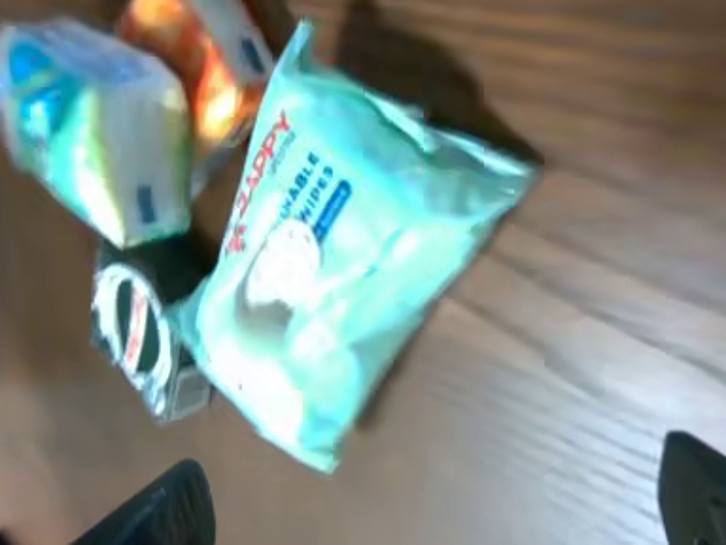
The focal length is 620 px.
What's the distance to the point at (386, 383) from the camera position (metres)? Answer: 0.206
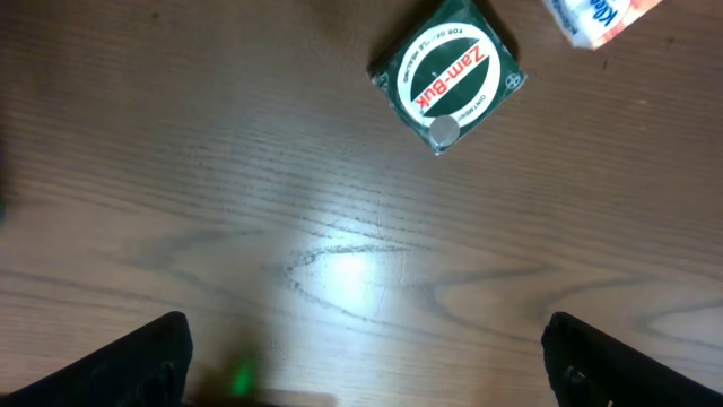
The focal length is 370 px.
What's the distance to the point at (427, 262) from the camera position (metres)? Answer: 0.277
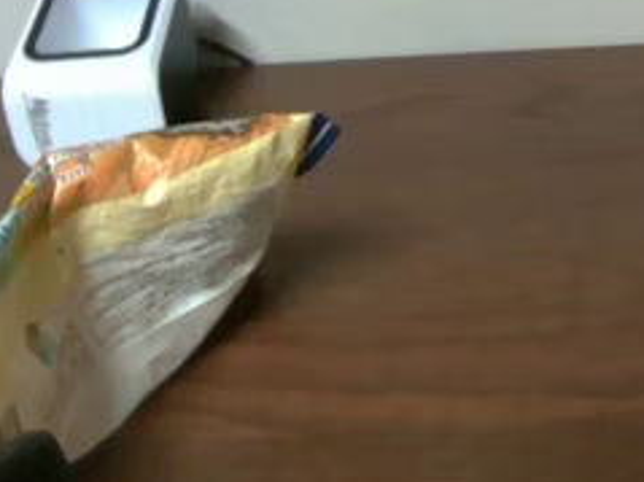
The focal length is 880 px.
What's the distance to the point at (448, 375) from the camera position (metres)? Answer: 0.349
